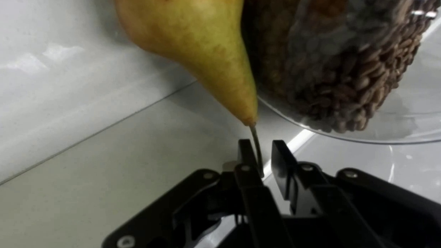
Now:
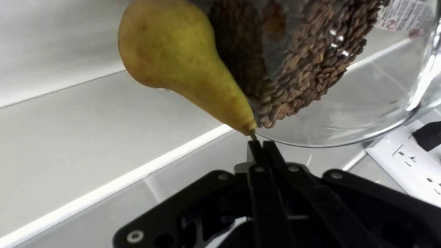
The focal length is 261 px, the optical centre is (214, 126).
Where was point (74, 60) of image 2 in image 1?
[93, 100]
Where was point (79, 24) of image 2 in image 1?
[92, 51]
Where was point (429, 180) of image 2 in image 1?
out of view
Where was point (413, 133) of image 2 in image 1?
out of view
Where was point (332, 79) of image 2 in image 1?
[410, 57]
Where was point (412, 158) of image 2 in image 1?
out of view
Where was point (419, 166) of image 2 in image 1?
out of view
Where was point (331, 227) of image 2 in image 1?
on the gripper
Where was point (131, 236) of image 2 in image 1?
on the gripper
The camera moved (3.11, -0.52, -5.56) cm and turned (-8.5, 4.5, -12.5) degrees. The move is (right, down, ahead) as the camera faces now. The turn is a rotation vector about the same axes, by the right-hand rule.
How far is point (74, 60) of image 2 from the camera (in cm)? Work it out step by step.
Same point in image 1: (93, 100)
Lens distortion: small
Corrected for the turn = (93, 100) rotated by (8.5, -4.5, 12.5) degrees = (76, 28)
Shift in y = 28 − 60 = -32 px
Pixels from centre = 28 − 126 = -98 px
Depth = (focal length × move down − pixels from centre × move ahead) ÷ shift = (261 × (-0.52) − (-98) × (-5.56)) ÷ (-32) = (-135.72 − 544.88) ÷ (-32) = -680.6 ÷ (-32) = 21.3 cm
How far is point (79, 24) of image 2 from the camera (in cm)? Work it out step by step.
Same point in image 1: (92, 51)
Lens distortion: small
Corrected for the turn = (92, 51) rotated by (8.5, -4.5, 12.5) degrees = (83, -27)
Shift in y = -27 − 24 = -51 px
Pixels from centre = -27 − 126 = -153 px
Depth = (focal length × move down − pixels from centre × move ahead) ÷ shift = (261 × (-0.52) − (-153) × (-5.56)) ÷ (-51) = (-135.72 − 850.68) ÷ (-51) = -986.4 ÷ (-51) = 19.3 cm
